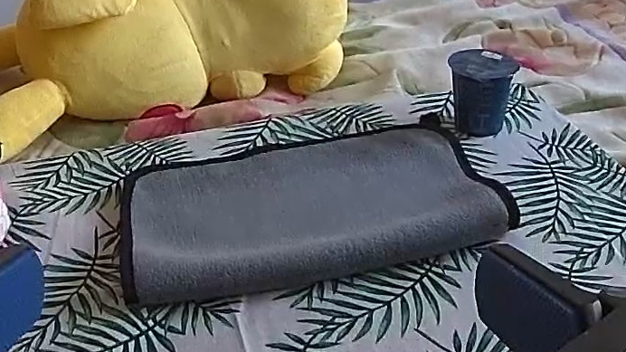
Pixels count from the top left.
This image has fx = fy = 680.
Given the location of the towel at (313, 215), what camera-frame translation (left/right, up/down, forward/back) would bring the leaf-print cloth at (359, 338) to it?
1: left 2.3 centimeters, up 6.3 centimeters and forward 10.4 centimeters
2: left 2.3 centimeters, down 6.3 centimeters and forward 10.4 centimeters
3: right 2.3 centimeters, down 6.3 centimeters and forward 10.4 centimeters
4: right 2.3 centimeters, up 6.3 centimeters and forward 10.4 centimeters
1
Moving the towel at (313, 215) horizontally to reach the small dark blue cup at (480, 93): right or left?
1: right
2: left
1
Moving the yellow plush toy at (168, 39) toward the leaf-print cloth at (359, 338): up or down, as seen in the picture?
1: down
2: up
1
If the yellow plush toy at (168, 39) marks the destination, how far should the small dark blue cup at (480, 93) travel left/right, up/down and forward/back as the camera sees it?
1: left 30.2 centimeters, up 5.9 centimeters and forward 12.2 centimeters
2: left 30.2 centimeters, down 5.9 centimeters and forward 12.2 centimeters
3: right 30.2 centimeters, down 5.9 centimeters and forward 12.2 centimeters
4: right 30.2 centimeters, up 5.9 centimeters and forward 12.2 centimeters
1
